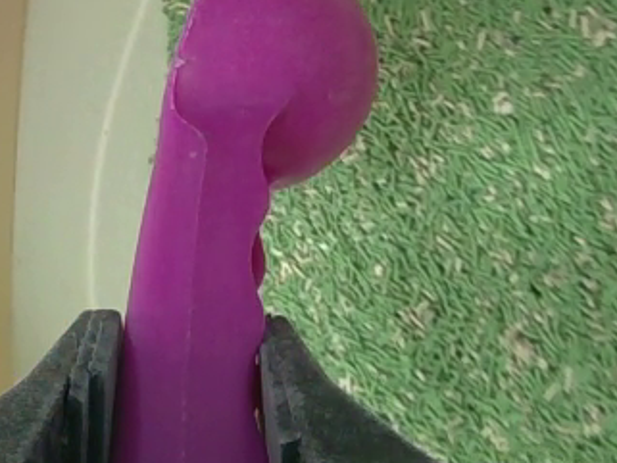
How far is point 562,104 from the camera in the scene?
268 mm

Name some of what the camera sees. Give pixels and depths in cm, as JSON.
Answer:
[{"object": "clean litter", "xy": [537, 146], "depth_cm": 27.3}, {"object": "magenta scoop", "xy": [248, 89], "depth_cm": 16.6}]

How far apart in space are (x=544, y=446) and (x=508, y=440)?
0.49 inches

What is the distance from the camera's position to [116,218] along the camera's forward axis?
35.5 cm

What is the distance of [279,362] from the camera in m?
0.115

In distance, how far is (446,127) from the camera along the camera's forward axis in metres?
0.290

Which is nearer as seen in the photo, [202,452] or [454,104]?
[202,452]

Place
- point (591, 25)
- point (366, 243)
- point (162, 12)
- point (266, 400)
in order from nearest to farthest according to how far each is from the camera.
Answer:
point (266, 400) < point (591, 25) < point (366, 243) < point (162, 12)

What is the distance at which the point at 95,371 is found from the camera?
0.110 m

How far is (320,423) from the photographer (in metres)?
0.094

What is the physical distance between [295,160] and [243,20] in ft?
0.102

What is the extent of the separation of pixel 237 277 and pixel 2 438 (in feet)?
0.187

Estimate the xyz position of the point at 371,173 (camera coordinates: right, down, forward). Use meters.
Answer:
(0.022, -0.021, 0.307)

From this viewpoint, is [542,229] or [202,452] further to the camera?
[542,229]

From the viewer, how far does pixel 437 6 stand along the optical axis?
28.7cm

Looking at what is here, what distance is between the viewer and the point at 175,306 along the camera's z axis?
13.0cm

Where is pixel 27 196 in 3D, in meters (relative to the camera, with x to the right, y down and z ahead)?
(-0.110, -0.013, 0.316)

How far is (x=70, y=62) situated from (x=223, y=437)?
238 millimetres
